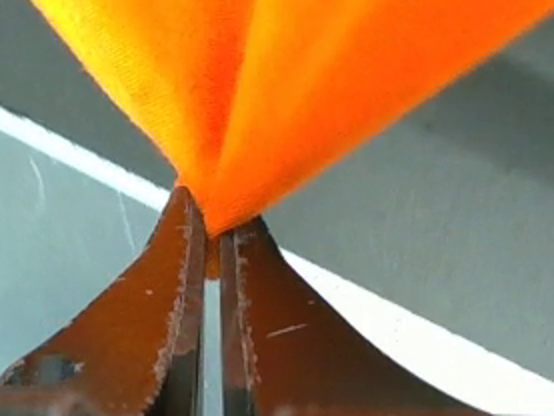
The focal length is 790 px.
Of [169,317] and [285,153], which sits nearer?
[169,317]

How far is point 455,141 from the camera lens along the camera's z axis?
0.203 meters

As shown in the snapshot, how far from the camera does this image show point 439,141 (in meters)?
0.205

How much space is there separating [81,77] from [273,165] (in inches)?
4.82

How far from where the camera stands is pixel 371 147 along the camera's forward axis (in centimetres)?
21.4

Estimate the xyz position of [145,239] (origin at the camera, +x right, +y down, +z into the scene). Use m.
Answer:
(-0.047, 0.010, 0.268)

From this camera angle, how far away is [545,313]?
0.696 feet

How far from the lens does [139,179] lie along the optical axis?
25.6 cm

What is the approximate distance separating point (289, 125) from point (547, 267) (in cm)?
9.7

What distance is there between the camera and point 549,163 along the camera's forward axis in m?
0.195

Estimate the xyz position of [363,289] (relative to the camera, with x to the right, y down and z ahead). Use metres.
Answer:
(0.026, 0.024, 0.236)

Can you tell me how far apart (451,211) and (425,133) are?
23 mm

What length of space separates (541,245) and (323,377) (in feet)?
0.472

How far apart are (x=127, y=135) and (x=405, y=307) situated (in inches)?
4.12

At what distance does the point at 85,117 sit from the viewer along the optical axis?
252 mm

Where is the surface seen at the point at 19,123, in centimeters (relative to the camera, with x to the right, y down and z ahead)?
(-9.4, -3.2, 26.9)

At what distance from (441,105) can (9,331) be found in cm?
22.8

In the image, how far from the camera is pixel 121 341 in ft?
0.273

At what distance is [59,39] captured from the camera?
0.796 feet
